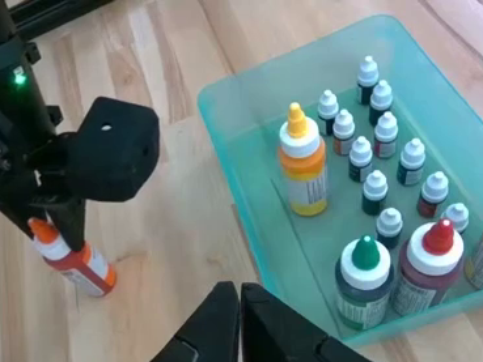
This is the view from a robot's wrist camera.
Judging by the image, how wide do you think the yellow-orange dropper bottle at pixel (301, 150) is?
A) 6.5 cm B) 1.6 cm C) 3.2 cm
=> C) 3.2 cm
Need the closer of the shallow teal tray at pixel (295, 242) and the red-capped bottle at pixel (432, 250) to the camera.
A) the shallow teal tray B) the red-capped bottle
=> B) the red-capped bottle
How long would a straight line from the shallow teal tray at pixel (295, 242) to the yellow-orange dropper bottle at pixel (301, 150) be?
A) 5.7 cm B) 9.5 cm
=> B) 9.5 cm
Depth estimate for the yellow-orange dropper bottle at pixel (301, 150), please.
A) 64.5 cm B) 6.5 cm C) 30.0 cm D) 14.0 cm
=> C) 30.0 cm
